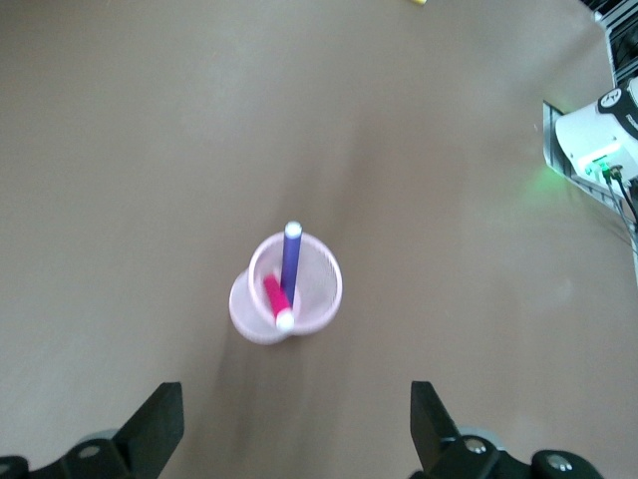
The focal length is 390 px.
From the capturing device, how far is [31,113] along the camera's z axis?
385mm

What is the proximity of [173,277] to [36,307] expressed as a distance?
11.6cm

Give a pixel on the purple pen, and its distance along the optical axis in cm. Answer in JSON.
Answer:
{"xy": [290, 261], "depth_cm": 33.8}

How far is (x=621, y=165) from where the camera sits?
2.443 ft

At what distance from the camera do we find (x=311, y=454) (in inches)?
15.12

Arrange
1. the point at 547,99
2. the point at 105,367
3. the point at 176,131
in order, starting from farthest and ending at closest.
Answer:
the point at 547,99 → the point at 176,131 → the point at 105,367

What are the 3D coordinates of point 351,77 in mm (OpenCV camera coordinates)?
(45, -257, 595)

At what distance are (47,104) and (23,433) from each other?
31.1 centimetres

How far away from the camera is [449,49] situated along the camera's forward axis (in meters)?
0.731

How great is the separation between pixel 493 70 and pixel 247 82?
1.757 ft

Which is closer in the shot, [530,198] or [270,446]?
[270,446]

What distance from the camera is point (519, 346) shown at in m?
0.547

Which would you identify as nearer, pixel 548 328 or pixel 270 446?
pixel 270 446

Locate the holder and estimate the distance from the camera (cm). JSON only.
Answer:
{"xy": [321, 299], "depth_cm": 39.2}

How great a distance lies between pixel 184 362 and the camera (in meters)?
0.365

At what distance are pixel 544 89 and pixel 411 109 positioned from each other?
0.414m

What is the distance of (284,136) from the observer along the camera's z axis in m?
0.505

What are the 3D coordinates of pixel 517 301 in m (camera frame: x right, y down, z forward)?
(0.294, 0.087, 0.578)

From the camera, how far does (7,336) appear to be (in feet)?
1.047

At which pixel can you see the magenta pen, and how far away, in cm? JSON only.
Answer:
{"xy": [273, 296], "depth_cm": 35.2}
